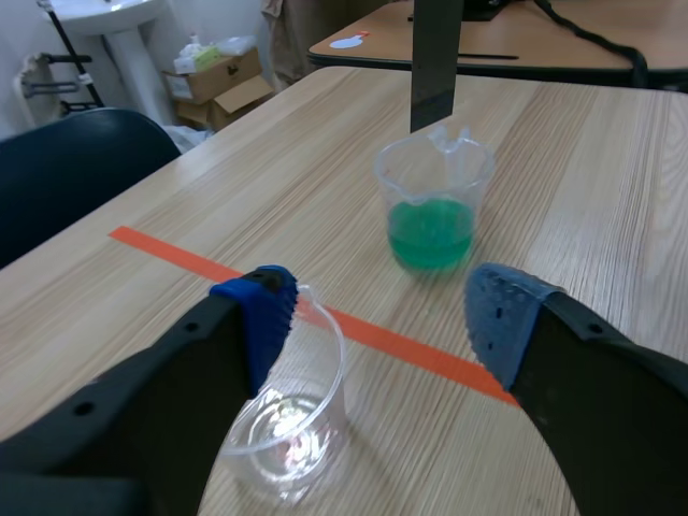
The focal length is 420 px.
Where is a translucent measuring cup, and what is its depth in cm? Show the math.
Position in the image: (433, 176)
Edge pixels: (427, 135), (454, 264)
Apparent span = sqrt((454 - 427)^2 + (264 - 135)^2) = 132 px
True span ≈ 11.5 cm
Depth = focal length * true span / apparent span = 420 * 11.5 / 132 = 36.6 cm
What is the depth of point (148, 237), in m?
0.450
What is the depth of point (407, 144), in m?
0.366
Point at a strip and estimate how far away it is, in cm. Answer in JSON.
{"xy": [426, 357], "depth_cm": 29.8}
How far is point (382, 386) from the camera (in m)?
0.286
